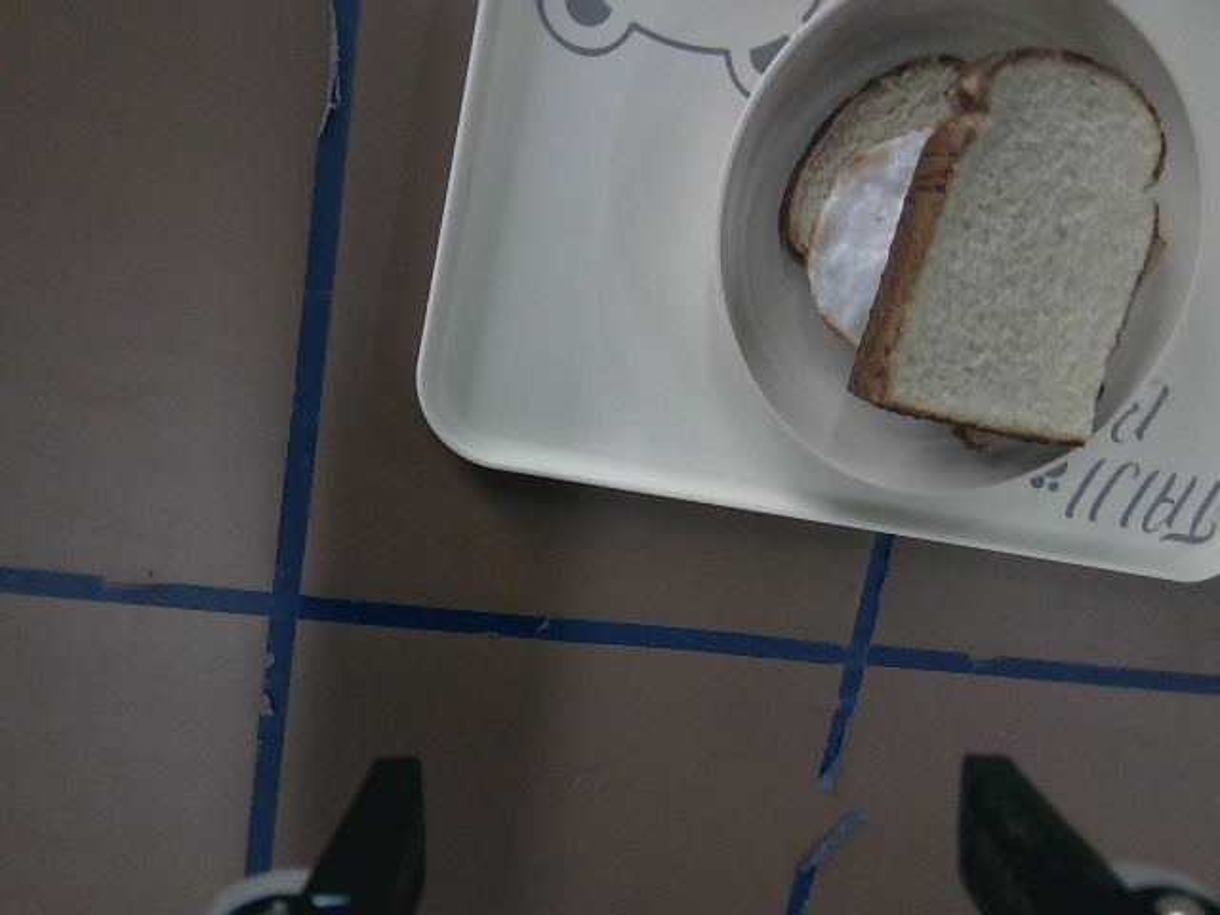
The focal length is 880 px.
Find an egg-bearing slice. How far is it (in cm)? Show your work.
Pixel: (858, 220)
Edge pixels: (826, 318), (885, 141)
Apparent size = sqrt((885 - 826)^2 + (318 - 141)^2) = 187 px
Physical size: about 6.5 cm
Distance = focal length * physical size / apparent size = 880 * 6.5 / 187 = 30.6 cm
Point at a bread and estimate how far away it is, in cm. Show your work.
Pixel: (1022, 248)
Edge pixels: (967, 425), (1082, 58)
Apparent size = sqrt((1082 - 967)^2 + (425 - 58)^2) = 385 px
Physical size: about 12.7 cm
Distance = focal length * physical size / apparent size = 880 * 12.7 / 385 = 29.0 cm
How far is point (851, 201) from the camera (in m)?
0.321
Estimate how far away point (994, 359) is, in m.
0.317
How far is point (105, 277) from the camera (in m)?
0.302
